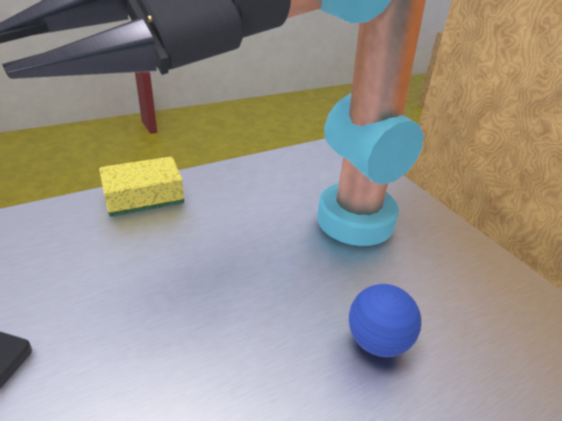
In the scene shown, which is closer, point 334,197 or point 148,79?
point 334,197

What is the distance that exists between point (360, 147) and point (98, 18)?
276 millimetres

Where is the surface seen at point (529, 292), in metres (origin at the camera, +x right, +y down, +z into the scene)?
(0.282, 0.093, 0.502)

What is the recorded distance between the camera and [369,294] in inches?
15.90

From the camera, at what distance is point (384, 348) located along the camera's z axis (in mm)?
389

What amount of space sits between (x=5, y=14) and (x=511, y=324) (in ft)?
8.863

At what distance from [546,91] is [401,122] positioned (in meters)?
0.344

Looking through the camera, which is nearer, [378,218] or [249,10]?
[249,10]

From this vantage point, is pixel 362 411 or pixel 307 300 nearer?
pixel 362 411

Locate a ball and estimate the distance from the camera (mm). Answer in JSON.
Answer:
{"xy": [385, 320], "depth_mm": 384}

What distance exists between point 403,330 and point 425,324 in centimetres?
8.5

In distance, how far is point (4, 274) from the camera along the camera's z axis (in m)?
0.478

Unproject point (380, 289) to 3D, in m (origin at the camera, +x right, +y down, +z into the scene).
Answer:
(0.091, 0.072, 0.403)

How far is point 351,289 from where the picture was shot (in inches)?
19.29

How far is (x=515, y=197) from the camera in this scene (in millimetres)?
748

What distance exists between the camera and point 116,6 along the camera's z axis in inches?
12.79

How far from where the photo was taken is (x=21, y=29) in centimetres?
29.9

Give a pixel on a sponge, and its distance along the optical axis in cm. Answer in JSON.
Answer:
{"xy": [141, 186], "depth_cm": 56.1}

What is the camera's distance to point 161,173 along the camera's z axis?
0.586 metres
